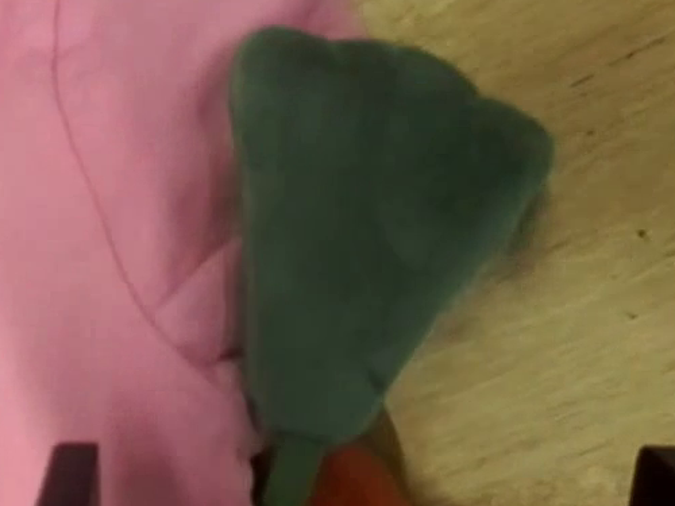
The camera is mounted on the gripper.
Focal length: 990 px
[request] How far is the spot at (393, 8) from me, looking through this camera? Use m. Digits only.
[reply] 0.233
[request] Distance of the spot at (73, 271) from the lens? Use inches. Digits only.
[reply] 7.7
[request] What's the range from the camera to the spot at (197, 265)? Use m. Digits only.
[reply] 0.196
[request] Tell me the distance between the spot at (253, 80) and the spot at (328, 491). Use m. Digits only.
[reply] 0.086
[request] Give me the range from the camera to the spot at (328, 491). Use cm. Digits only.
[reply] 20.8
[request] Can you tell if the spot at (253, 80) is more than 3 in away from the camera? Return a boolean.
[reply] true
